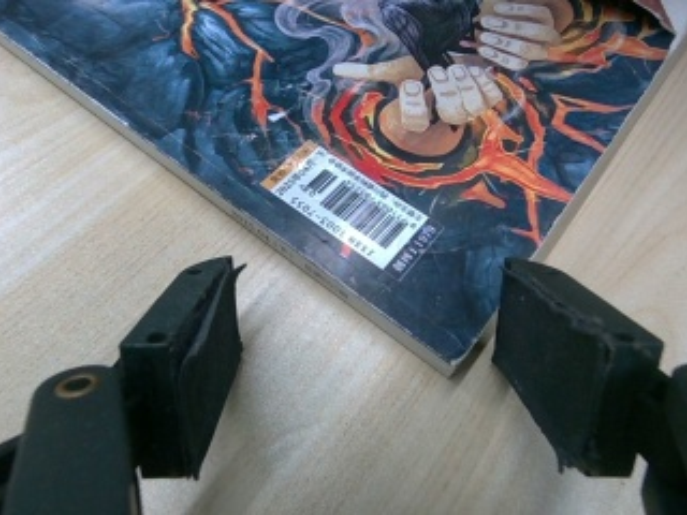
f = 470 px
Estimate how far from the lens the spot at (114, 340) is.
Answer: 10.6 centimetres.
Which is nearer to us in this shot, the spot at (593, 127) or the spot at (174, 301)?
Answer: The spot at (174, 301).
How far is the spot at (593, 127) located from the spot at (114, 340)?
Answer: 13.9 centimetres.
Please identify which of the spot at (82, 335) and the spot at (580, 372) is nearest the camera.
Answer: The spot at (580, 372).
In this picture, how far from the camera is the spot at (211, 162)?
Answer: 12.3 centimetres.
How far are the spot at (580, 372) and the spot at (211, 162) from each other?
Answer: 9.8 centimetres.
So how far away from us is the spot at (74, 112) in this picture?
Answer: 14.1 centimetres.
